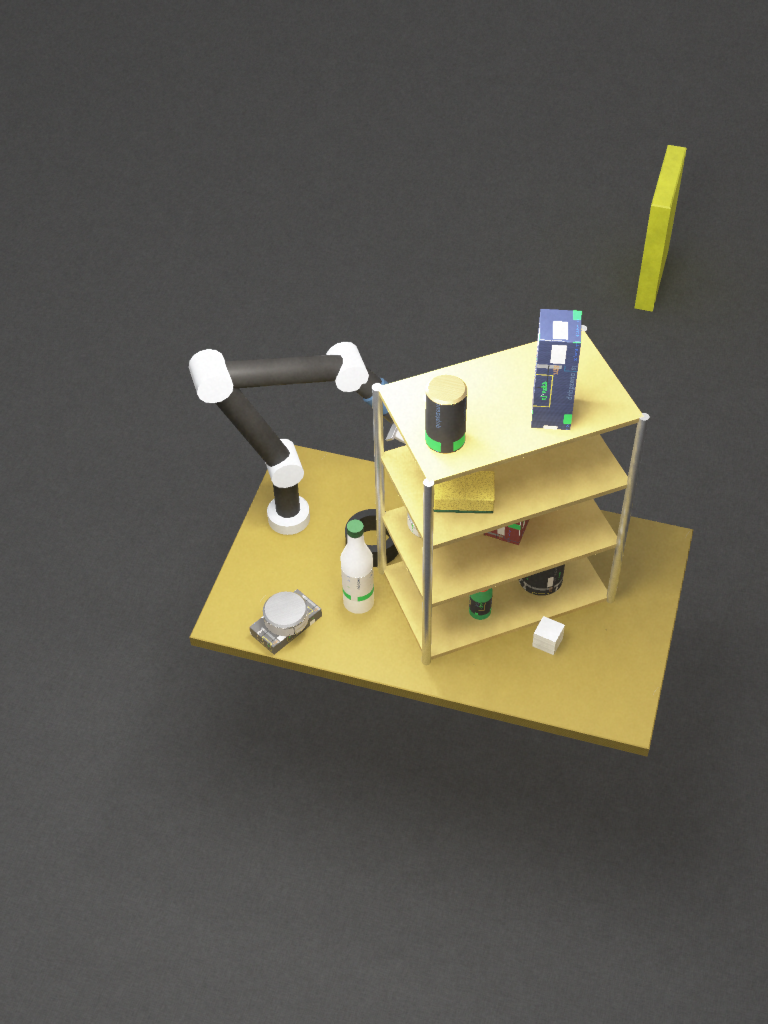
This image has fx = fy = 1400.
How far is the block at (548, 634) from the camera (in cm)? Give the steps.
True size ≈ 5.8 cm
Edges: (542, 650), (554, 621)
Apparent size = √((554 − 542)² + (650 − 621)²) = 31 px
Depth = focal length × true size / apparent size = 1400 × 5.8 / 31 = 261.9 cm
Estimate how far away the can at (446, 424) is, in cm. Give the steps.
True size ≈ 13.0 cm
Edges: (446, 375), (446, 453)
Apparent size = 453 − 375 = 78 px
Depth = focal length × true size / apparent size = 1400 × 13.0 / 78 = 233.3 cm
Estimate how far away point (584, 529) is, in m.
2.601
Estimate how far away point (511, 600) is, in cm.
270.7
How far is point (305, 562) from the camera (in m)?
2.787
